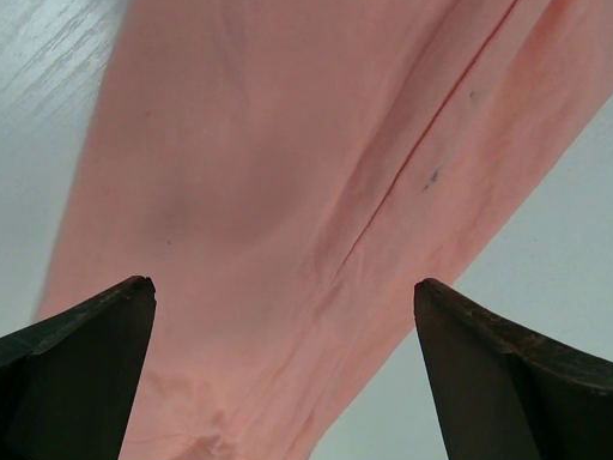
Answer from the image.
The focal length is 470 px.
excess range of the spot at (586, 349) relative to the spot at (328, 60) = 136 mm
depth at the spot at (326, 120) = 194 mm
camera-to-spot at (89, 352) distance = 103 mm
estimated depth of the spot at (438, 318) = 125 mm
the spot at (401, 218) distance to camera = 226 mm
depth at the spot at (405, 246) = 235 mm
